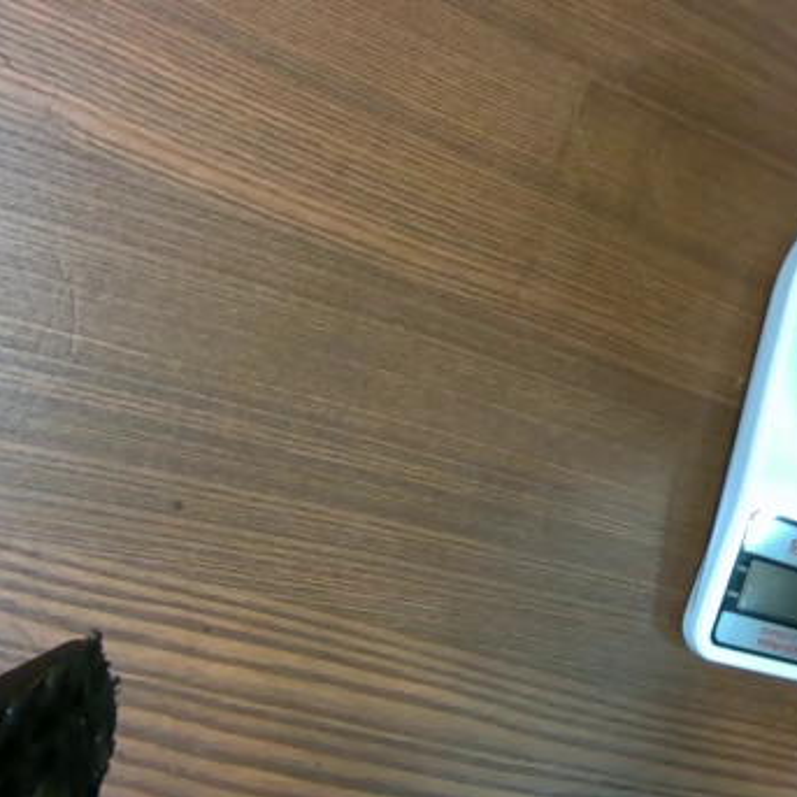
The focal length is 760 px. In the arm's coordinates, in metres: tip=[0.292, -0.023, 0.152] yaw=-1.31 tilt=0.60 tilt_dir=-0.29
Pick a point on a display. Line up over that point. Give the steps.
Display: at (791, 596)
Spot straight below the gripper: (308, 539)
Offset right in the image ≈ 0.187 m
Offset up in the image ≈ -0.026 m
Image right, in the arm's axes = (cos(yaw), sin(yaw)) = (cos(-1.31), sin(-1.31)) = (0.258, -0.966)
Image up, in the arm's axes = (-sin(yaw), cos(yaw)) = (0.966, 0.258)
Move = offset right × image right + offset up × image up = 0.187 × (0.258, -0.966) + (-0.026) × (0.966, 0.258) = (0.023, -0.187) m
New position = tip + move = (0.292, -0.023) + (0.023, -0.187) = (0.315, -0.210) m
Distance to move = √(0.023² + (-0.187)²) = 0.188 m
Lined up already (within 0.02 m)? 0.188 ≥ 0.02, so no
